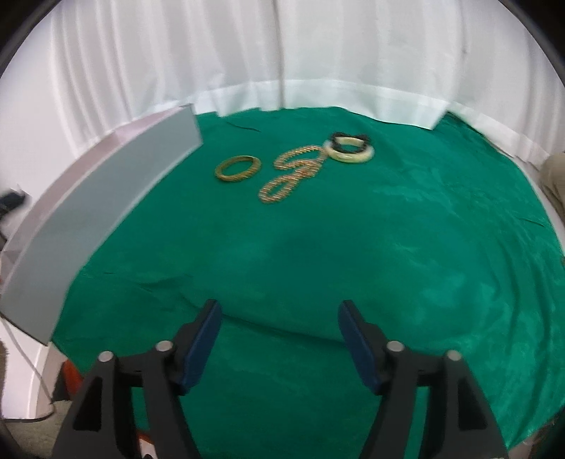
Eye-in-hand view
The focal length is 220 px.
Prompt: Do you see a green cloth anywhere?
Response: Yes.

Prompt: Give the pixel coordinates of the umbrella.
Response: I'd need a view that shows the umbrella, and this one doesn't.

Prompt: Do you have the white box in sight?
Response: Yes.

